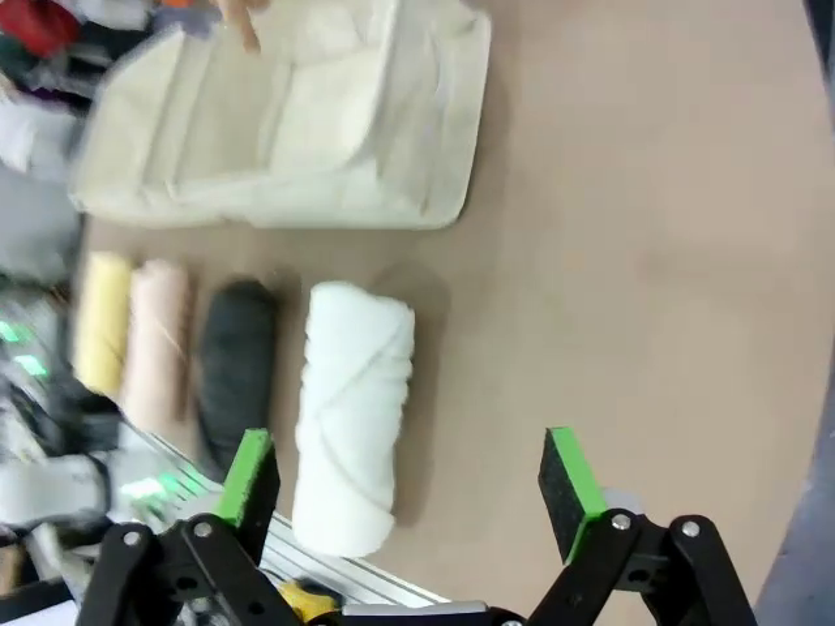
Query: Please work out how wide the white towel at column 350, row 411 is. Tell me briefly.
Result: Measured across, the white towel at column 350, row 411 comes to 7.9 cm.
